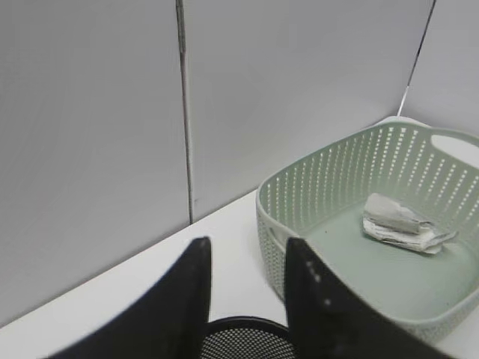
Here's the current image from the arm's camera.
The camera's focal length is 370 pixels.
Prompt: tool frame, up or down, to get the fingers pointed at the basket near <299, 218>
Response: Down

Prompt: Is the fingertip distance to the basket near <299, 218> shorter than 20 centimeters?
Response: No

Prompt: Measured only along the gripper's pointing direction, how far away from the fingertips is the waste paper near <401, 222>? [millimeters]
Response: ~207 millimeters

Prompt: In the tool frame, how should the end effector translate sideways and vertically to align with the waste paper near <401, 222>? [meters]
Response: 0.15 meters right, then 0.10 meters down

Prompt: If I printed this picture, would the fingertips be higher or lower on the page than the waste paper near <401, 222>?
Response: Lower

